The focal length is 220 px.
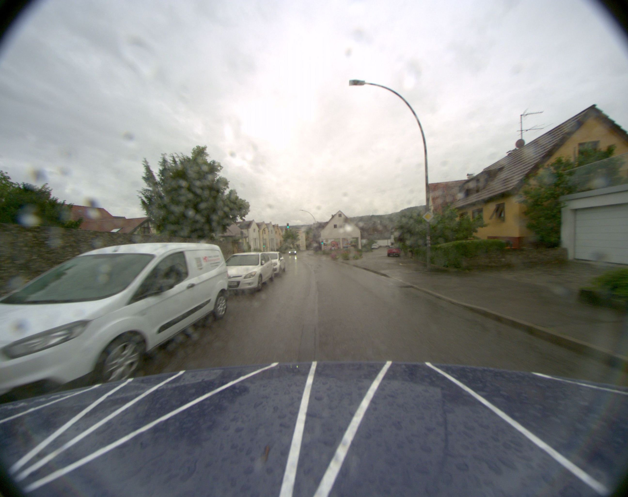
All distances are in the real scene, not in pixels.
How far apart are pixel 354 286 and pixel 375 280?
6.46 ft

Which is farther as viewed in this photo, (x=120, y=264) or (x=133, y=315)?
(x=120, y=264)

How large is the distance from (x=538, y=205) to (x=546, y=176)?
1239 mm

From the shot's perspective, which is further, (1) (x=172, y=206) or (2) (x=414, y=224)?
(2) (x=414, y=224)

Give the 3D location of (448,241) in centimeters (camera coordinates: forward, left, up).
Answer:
(1469, -886, 61)

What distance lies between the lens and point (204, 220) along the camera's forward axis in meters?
14.4

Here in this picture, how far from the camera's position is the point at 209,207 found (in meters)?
14.5

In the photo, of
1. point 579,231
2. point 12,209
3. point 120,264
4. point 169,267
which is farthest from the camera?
point 12,209

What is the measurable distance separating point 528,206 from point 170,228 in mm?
18761

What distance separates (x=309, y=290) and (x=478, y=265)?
7.83 m

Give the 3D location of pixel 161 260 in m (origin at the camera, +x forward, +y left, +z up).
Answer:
(3.52, 2.46, -0.15)

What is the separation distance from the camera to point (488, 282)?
26.9ft

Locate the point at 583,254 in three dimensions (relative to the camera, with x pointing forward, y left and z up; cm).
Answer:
(898, -1093, -14)

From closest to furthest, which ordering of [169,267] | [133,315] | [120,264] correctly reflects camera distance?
[133,315], [120,264], [169,267]

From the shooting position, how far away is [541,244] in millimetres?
10666

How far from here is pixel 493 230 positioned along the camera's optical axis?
46.7 feet

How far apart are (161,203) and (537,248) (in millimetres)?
20893

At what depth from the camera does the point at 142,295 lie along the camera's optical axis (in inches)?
114

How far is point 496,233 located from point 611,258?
6248 millimetres

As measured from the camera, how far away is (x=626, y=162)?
10417 millimetres

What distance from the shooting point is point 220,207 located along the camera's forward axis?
14411 mm

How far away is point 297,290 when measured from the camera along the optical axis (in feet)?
29.0

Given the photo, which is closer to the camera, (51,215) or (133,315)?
(133,315)
